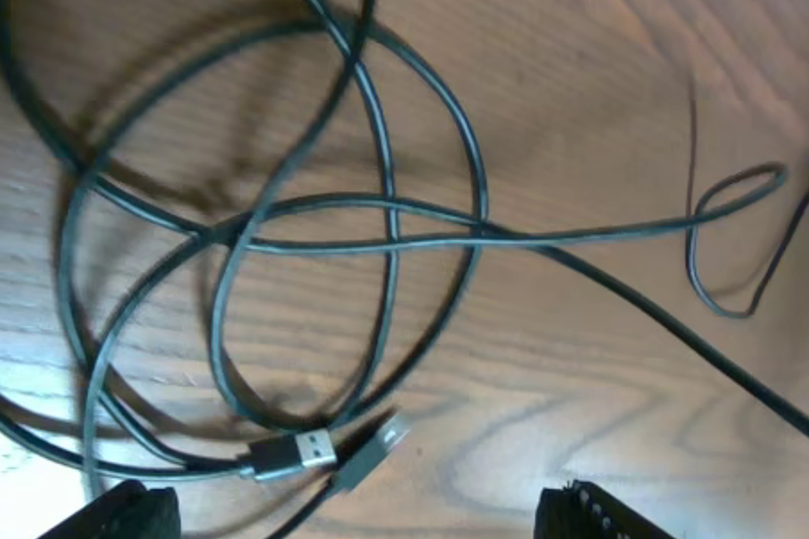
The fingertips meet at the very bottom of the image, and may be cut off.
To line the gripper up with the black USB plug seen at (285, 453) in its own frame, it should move 1.1in left and 2.9in down.
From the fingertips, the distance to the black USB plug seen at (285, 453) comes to 5.1in.
